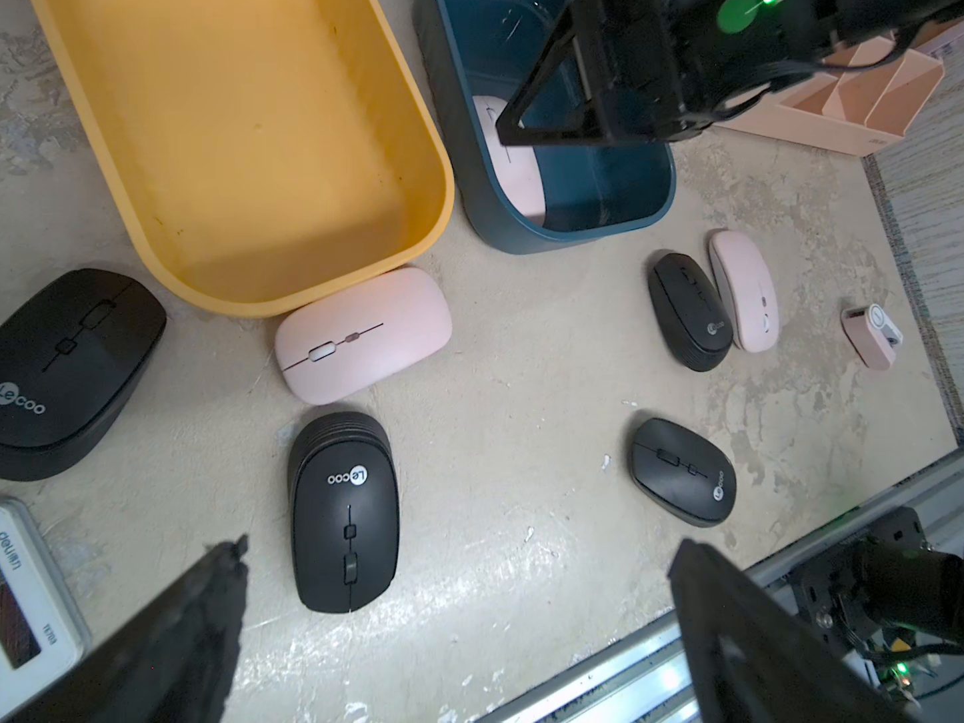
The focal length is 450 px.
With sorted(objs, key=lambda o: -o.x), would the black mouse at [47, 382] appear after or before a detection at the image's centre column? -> After
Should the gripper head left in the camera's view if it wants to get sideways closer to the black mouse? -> Yes
